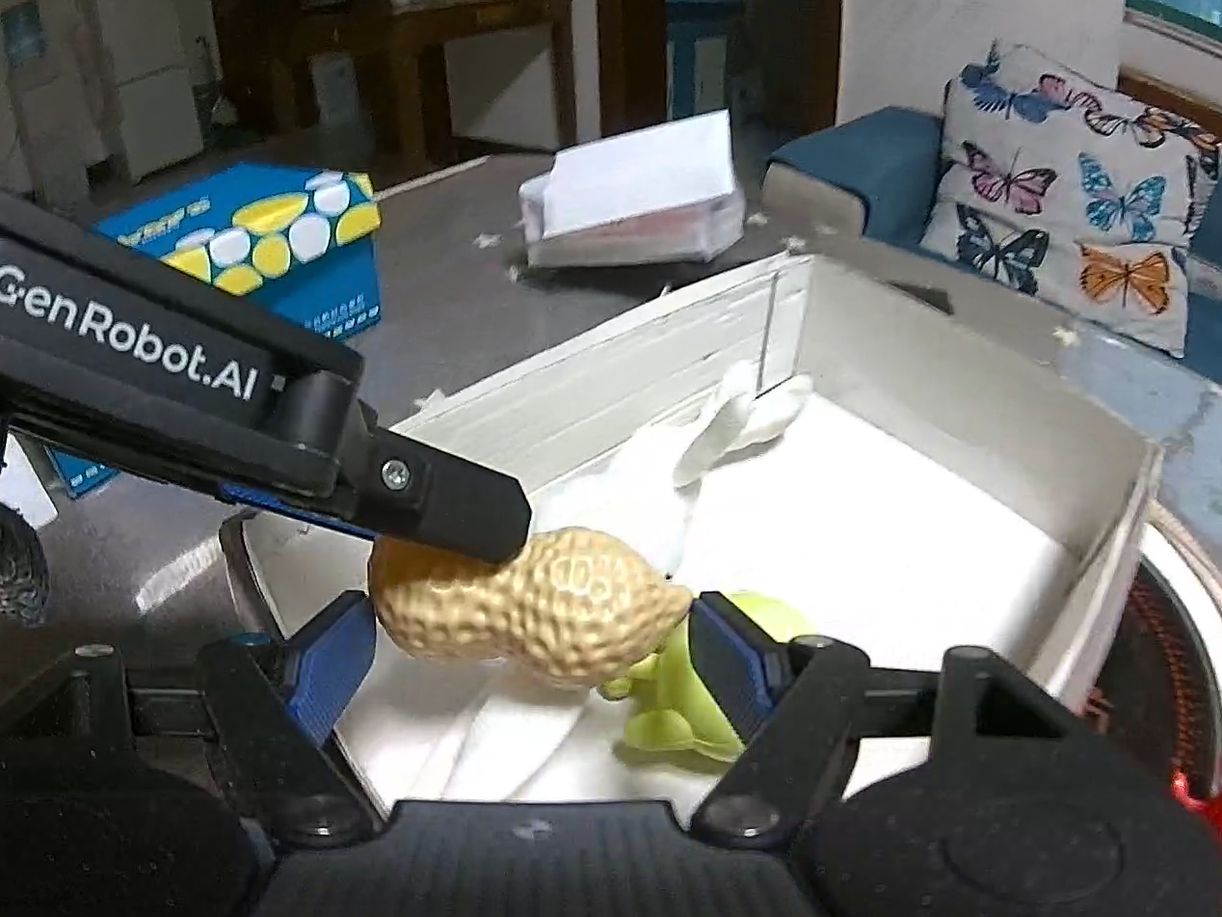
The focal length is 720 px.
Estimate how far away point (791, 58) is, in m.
3.156
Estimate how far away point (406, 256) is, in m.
0.531
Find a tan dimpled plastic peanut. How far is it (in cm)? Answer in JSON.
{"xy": [576, 606], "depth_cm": 12.9}
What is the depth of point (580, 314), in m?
0.435
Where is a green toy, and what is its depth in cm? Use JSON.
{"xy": [677, 715], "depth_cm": 18.4}
